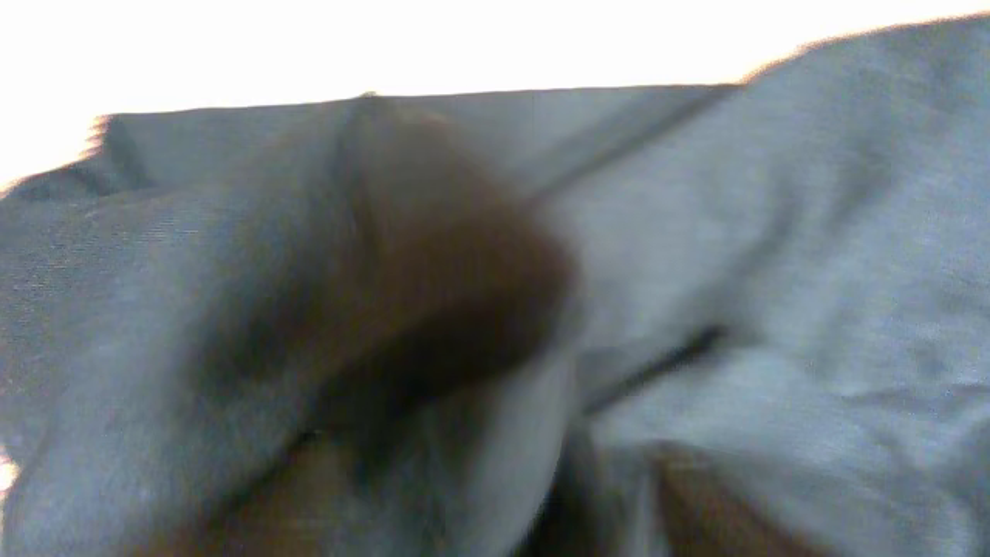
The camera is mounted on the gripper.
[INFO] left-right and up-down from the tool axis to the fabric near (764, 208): right 90 mm; up 20 mm
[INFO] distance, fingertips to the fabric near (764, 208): 129 mm
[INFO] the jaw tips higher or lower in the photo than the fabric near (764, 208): lower
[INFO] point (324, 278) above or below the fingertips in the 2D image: above
